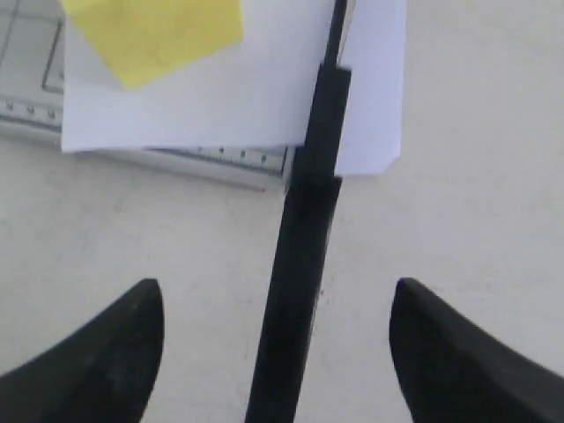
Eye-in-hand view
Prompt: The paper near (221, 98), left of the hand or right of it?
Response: left

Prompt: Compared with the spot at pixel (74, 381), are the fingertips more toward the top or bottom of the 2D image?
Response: top

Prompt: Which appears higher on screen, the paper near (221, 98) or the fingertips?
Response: the paper near (221, 98)

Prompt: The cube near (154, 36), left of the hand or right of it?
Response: left

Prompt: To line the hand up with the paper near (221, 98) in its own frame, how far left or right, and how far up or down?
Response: left by 26 mm; up by 42 mm

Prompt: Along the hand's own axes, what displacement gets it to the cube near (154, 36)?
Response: left by 51 mm; up by 69 mm; forward by 91 mm

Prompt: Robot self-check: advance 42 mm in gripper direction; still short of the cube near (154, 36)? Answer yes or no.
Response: yes

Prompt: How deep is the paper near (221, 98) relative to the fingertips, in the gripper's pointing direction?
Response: 106 mm

